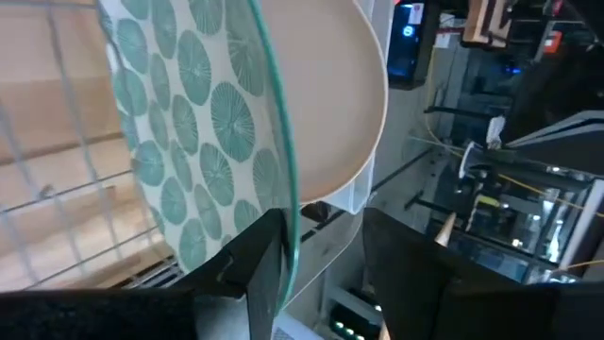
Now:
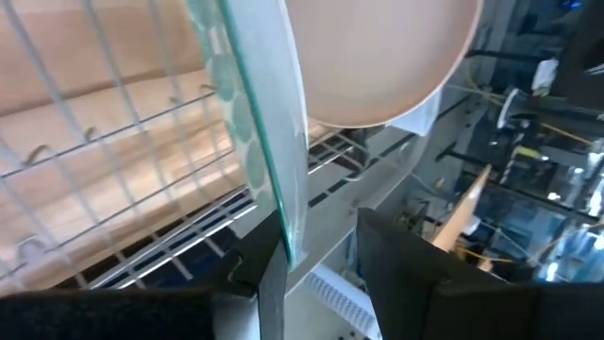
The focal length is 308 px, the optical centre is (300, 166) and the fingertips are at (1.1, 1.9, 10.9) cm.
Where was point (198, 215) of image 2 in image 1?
[149, 274]
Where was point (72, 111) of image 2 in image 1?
[30, 170]
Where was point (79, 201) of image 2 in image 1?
[21, 260]
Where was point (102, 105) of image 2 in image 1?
[61, 164]
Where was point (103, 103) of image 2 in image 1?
[62, 162]
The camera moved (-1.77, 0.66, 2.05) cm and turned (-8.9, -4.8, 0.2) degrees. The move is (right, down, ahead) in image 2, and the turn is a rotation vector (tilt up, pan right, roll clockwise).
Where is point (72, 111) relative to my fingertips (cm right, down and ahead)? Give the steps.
In image 1: (30, 170)
Lens distortion: small, but the shift is too small to rely on once the turn is undone
Estimated depth ≈ 20.2 cm
Right of the camera ≈ -15.2 cm
Down from the camera ≈ -3.7 cm
Offset = (right, down, depth) - fingertips = (-15.2, -3.7, 20.2) - (1.1, 1.9, 10.9) = (-16.3, -5.6, 9.3) cm
Between the fingers? no
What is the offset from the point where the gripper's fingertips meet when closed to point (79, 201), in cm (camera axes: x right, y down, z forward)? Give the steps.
In image 1: (21, 260)
Lens distortion: small
Corrected for the turn = (21, 260) rotated by (8.9, 4.8, -0.2) degrees = (73, 206)
Shift in x = 73 - 79 = -6 px, too small to triangulate
Estimated depth ≈ 22.5 cm
Right of the camera ≈ -16.3 cm
Down from the camera ≈ 2.6 cm
Offset = (right, down, depth) - fingertips = (-16.3, 2.6, 22.5) - (1.1, 1.9, 10.9) = (-17.4, 0.7, 11.6) cm
Between the fingers? no
